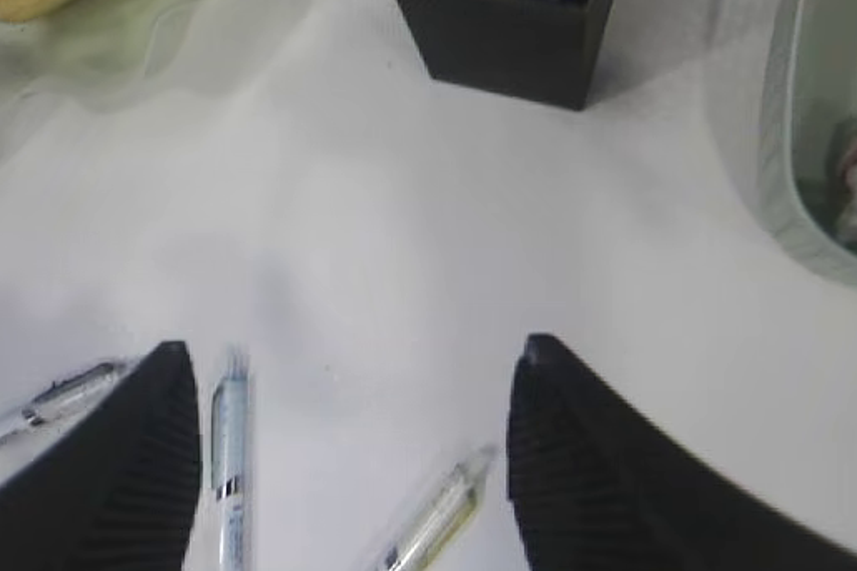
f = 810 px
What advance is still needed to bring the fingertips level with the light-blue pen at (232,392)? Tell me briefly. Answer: About 19.4 centimeters, forward only.
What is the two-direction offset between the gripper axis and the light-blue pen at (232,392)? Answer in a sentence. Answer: Jog 4.8 centimeters to the left and 15.8 centimeters down.
